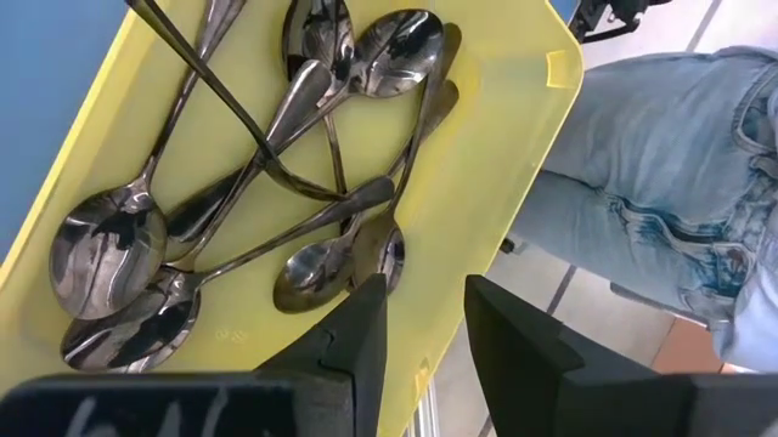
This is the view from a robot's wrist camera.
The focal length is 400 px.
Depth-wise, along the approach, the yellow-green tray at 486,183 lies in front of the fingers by 0.137 metres.
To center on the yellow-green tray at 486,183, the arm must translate right.
